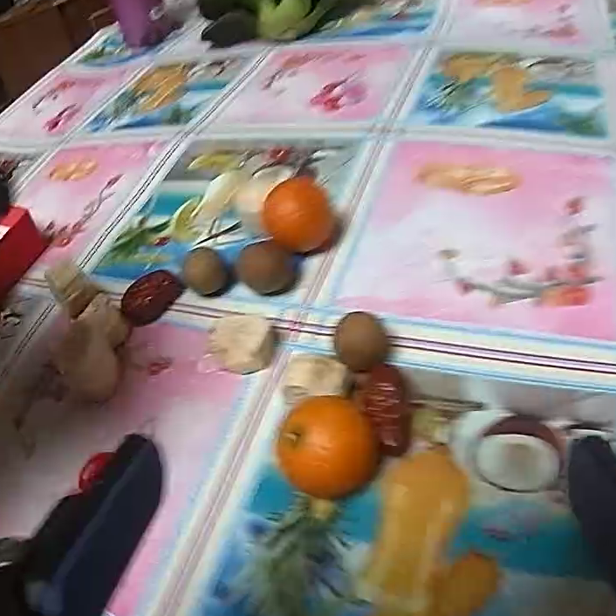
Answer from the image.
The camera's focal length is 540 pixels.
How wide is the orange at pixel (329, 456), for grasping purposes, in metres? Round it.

0.03 m

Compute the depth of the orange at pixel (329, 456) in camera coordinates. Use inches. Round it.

6 in

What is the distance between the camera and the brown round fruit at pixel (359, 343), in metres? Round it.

0.19 m

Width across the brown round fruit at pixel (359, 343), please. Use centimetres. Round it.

2 cm

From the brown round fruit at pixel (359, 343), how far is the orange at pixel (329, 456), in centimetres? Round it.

5 cm

